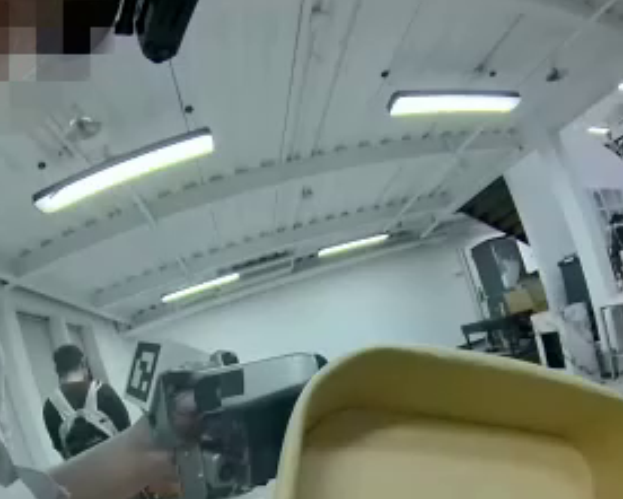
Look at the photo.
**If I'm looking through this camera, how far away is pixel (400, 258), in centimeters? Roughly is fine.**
580 cm

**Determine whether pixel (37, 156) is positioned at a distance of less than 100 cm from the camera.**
nope

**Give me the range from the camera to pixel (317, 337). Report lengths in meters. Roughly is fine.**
5.16 m

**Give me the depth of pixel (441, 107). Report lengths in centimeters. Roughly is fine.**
271 cm

